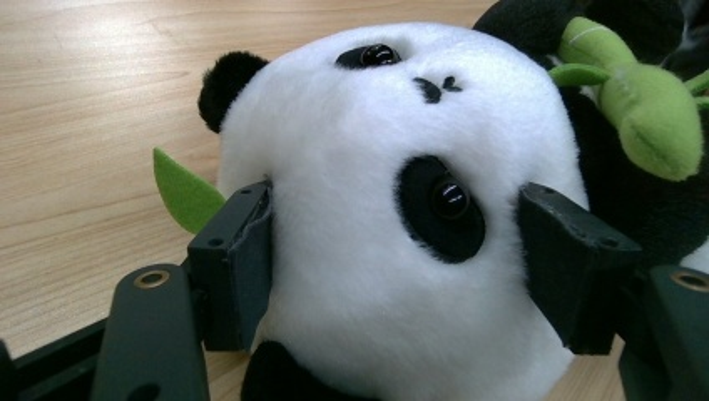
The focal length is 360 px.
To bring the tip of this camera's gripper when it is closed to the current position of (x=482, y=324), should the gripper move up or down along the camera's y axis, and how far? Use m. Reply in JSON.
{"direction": "down", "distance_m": 0.025}

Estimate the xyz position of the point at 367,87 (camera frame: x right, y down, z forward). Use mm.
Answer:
(4, -32, 104)

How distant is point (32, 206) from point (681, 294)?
188 mm

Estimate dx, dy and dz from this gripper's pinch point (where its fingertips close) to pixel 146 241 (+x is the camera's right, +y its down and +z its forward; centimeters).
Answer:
(-9.1, 0.8, 2.7)

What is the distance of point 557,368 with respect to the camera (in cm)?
9.2

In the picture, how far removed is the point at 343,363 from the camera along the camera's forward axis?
9.8cm

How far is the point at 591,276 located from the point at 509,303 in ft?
0.082

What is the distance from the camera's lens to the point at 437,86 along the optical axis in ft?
0.342

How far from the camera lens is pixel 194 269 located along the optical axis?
2.71 inches

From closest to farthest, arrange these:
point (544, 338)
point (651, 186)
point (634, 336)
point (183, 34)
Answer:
1. point (634, 336)
2. point (544, 338)
3. point (651, 186)
4. point (183, 34)

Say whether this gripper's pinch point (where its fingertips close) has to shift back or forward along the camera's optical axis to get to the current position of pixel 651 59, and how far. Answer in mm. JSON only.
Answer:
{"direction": "forward", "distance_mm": 35}

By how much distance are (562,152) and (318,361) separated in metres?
0.082

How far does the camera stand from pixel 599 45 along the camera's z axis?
12.5cm

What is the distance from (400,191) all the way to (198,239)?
52 mm

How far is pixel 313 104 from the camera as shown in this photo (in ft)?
0.354

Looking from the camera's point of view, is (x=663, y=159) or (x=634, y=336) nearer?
(x=634, y=336)

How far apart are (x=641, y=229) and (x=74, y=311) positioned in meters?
0.176

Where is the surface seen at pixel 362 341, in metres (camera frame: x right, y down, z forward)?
(0.002, 0.037, 0.095)

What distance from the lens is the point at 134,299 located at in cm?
6.2

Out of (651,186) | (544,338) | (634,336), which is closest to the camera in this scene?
(634,336)

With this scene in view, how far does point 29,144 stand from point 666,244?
0.741 feet

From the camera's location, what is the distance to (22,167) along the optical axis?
14.1cm

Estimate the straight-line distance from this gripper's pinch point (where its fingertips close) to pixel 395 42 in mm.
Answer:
59

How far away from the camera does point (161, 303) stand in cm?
6.1

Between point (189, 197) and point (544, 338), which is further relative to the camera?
point (189, 197)

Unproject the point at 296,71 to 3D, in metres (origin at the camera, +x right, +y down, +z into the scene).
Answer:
(-0.019, -0.042, 0.118)

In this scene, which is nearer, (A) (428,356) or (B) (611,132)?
(A) (428,356)
